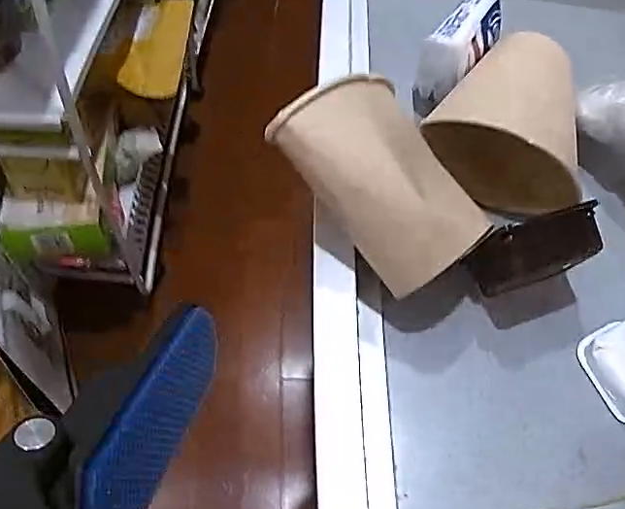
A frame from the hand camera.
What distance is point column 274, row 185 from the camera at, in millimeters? 1181
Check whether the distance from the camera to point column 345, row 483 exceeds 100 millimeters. Yep.
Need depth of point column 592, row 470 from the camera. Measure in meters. 0.229
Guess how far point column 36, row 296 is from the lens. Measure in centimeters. 82.5
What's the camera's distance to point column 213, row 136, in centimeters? 123.3
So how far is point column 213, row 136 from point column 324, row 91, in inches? 41.0
